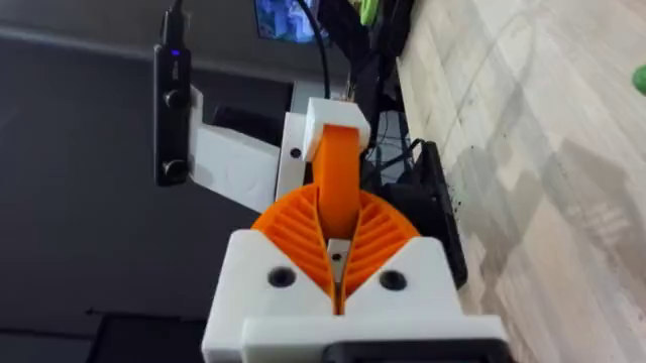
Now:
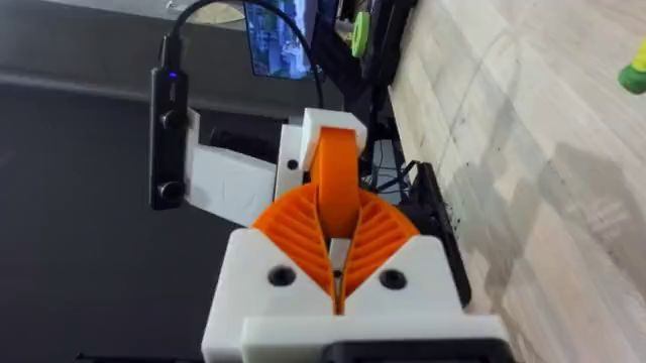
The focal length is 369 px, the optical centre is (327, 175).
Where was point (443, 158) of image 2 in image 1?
[448, 138]
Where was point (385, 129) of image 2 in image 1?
[391, 100]
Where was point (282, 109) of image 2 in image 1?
[286, 72]
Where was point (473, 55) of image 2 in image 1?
[486, 34]
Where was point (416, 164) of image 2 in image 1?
[420, 143]
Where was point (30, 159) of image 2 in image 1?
[35, 118]
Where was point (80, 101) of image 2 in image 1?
[82, 59]
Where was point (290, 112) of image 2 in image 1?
[294, 75]
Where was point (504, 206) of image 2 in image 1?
[505, 195]
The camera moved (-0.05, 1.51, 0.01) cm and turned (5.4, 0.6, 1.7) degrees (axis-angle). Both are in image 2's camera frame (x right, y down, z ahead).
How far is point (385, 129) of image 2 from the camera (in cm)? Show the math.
In image 1: (391, 100)
Lens distortion: small
Corrected for the turn = (391, 100) rotated by (-5.4, -0.6, -1.7) degrees = (384, 134)
Parallax in y = 134 - 129 = 5 px, too small to triangulate
Estimated depth ~ 98.8 cm
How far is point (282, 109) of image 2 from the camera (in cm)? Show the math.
In image 1: (286, 72)
Lens distortion: small
Corrected for the turn = (286, 72) rotated by (-5.4, -0.6, -1.7) degrees = (281, 110)
Parallax in x = 281 - 282 = -1 px, too small to triangulate
Estimated depth ~ 342.7 cm
